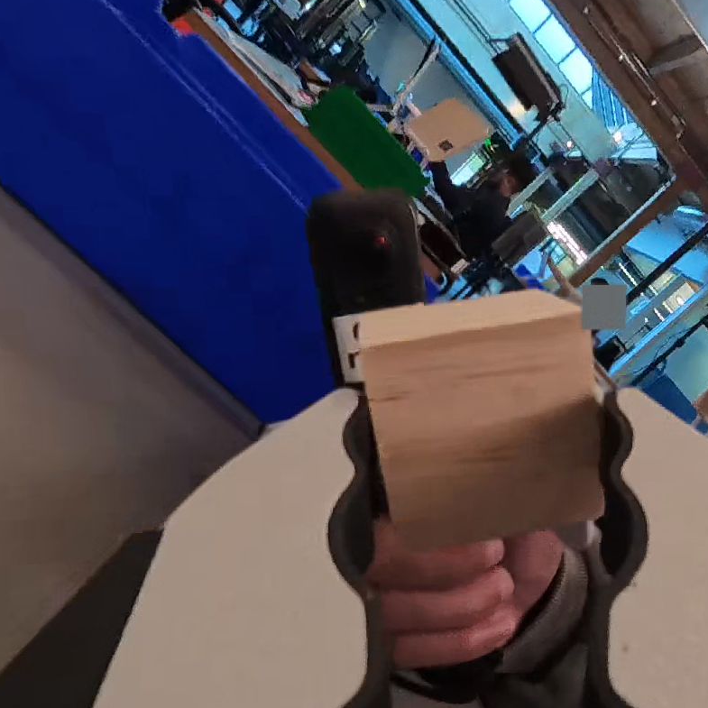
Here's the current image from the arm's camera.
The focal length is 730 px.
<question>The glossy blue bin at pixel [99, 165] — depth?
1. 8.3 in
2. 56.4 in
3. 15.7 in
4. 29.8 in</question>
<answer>3. 15.7 in</answer>
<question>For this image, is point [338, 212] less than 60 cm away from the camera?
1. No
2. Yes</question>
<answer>2. Yes</answer>
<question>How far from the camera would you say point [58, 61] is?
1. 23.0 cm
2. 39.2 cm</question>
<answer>2. 39.2 cm</answer>
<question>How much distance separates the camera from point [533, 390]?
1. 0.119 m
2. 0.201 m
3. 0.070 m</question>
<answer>1. 0.119 m</answer>
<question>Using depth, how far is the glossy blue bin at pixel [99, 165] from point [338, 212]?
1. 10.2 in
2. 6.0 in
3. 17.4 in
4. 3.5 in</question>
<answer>2. 6.0 in</answer>
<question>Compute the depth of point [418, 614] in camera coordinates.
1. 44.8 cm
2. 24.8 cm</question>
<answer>2. 24.8 cm</answer>
